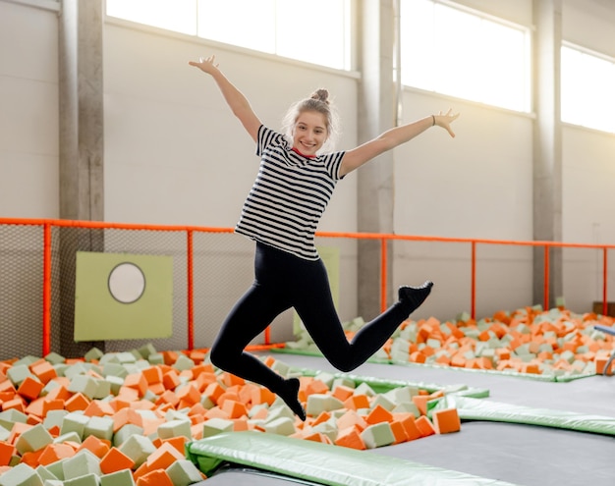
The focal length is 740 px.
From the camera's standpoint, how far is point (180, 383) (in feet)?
15.5

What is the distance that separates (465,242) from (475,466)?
20.2ft

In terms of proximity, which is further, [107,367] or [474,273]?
[474,273]

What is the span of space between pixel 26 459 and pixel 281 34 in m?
5.69

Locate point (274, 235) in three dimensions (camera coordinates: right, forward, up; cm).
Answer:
(-10, 232, 2)

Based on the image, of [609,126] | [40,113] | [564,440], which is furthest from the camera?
[609,126]

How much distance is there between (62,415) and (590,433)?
2.50 metres

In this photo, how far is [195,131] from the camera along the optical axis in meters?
6.97

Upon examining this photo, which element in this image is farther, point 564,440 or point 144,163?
point 144,163

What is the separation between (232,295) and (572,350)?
3.16 metres

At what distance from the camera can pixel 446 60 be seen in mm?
9328

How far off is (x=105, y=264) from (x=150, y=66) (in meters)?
2.00

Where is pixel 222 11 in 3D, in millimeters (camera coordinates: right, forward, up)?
(-832, 7203, 2269)

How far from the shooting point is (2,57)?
5.91 metres

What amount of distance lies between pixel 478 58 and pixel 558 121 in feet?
5.18

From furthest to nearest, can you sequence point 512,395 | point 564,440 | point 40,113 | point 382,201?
point 382,201, point 40,113, point 512,395, point 564,440

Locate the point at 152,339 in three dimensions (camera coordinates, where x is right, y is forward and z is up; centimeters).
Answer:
(-136, 648, -85)

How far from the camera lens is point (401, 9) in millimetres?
8734

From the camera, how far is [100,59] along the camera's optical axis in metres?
6.11

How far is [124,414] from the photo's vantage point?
11.4 feet

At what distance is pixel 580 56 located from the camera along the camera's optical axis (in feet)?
36.8

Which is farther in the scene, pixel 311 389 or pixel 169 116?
pixel 169 116

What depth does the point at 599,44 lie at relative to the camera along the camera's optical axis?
11.4 metres
